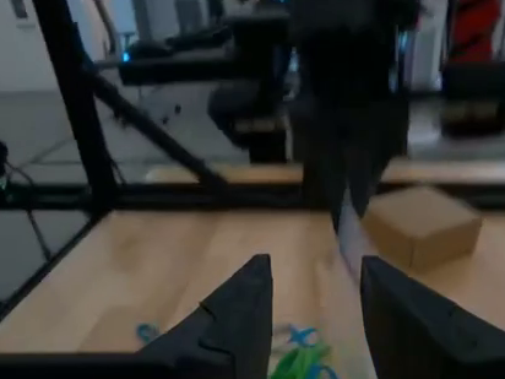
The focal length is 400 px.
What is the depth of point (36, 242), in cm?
61.3
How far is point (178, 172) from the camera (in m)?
0.781
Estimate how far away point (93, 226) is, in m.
0.644
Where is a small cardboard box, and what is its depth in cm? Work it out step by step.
Location: (422, 227)
Endpoints: (373, 240), (478, 215)
Size in pixels = √((478 − 373)² + (240 − 215)²) = 108 px
Physical size ≈ 13.1 cm
Distance from the camera = focal length × physical size ÷ size in pixels = 400 × 13.1 ÷ 108 = 48.5 cm
